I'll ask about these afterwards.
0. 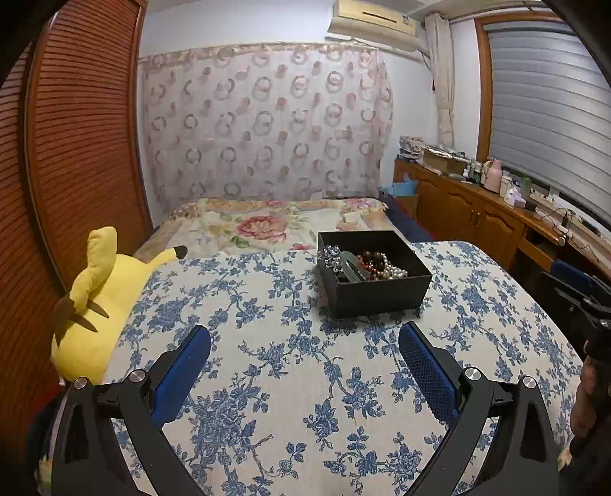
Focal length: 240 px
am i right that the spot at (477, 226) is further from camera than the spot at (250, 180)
no
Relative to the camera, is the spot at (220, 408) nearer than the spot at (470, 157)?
yes
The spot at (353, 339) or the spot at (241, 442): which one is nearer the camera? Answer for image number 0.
the spot at (241, 442)
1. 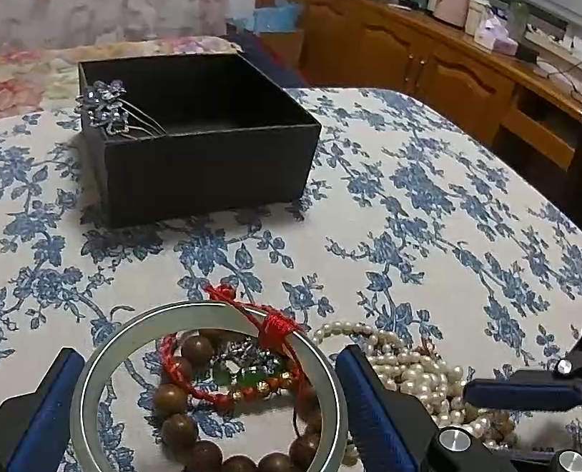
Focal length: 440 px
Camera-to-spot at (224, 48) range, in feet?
4.5 ft
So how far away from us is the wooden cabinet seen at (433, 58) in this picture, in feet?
4.6 ft
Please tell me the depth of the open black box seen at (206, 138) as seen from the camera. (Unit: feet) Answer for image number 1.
0.7 ft
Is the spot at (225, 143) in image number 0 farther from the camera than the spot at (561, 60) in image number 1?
yes
